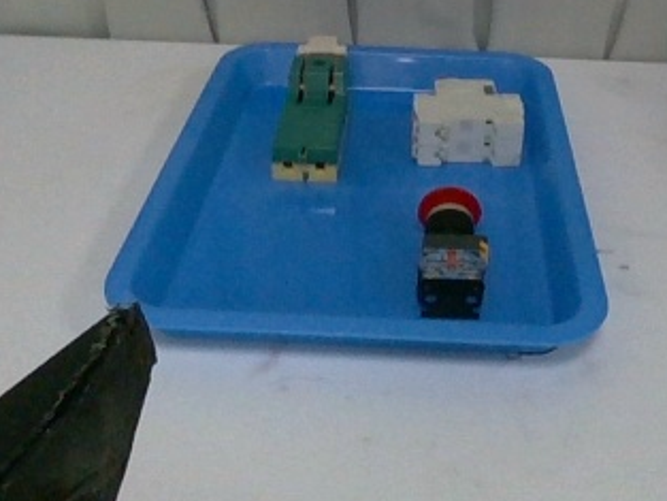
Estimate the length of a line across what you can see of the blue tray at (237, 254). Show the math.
Physical size: about 26.2 cm
Edges: (155, 187), (585, 208)
Size in the image = sqrt((585 - 155)^2 + (208 - 187)^2) = 431 px
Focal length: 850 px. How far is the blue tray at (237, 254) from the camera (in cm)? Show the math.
Distance = focal length * physical size / size in the image = 850 * 26.2 / 431 = 51.7 cm
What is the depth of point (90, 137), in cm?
62.5
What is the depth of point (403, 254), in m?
0.520
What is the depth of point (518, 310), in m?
0.482
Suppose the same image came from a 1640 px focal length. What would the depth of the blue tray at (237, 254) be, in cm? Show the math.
Distance = focal length * physical size / size in the image = 1640 * 26.2 / 431 = 99.7 cm
